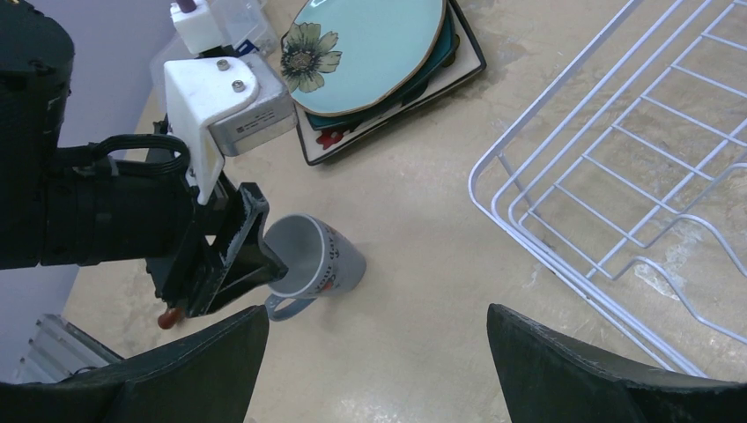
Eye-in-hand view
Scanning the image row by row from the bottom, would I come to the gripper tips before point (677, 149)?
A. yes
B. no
A
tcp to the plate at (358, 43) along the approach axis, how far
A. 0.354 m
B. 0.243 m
A
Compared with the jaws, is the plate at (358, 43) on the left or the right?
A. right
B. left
B
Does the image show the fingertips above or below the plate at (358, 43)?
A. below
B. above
A
